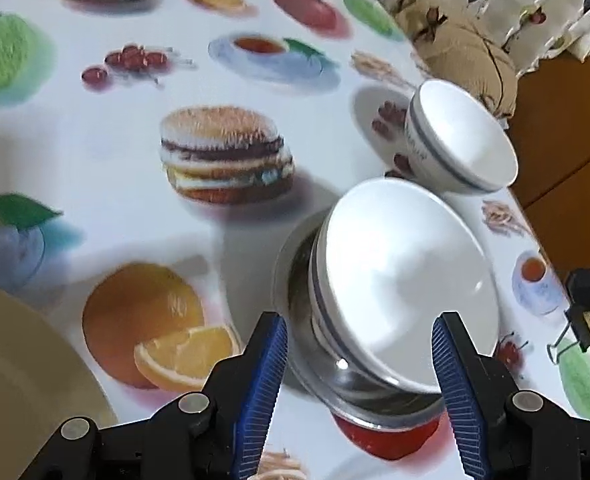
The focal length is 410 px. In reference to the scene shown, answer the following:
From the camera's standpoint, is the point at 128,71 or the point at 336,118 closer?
the point at 128,71

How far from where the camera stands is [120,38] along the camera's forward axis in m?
0.275

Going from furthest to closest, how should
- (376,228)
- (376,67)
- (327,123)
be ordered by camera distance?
(376,67) → (327,123) → (376,228)

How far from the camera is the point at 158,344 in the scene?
7.70 inches

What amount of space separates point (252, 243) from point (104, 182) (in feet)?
0.318

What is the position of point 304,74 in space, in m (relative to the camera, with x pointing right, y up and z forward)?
(0.006, 0.148, 0.349)

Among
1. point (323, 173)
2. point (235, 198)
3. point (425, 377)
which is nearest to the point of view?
point (425, 377)

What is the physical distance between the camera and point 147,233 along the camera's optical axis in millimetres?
220

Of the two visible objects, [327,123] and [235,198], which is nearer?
[235,198]

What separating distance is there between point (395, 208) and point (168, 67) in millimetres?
202

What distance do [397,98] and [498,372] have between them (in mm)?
363

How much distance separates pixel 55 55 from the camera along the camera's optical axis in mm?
241

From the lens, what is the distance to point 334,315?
16.6 cm

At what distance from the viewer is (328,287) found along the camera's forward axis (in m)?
0.169

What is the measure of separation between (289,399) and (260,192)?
0.130m

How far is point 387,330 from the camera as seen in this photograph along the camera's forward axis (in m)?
0.174

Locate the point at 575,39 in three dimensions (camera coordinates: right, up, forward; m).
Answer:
(0.689, 0.506, 0.763)

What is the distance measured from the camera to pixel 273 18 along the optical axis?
375 mm

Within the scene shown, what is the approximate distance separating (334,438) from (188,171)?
0.590 feet

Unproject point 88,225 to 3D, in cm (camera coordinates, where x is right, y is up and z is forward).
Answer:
(-11.4, 0.6, 20.6)

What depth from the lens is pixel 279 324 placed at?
0.116m

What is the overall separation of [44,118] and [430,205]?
24.4 cm

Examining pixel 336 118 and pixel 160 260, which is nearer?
pixel 160 260
